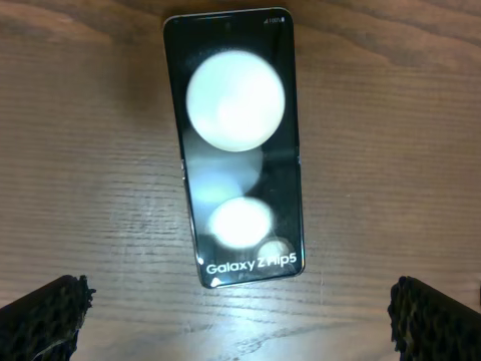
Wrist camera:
the phone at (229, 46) position wrt fingertips: Left: 5 millimetres / up: 60 millimetres / forward: 119 millimetres
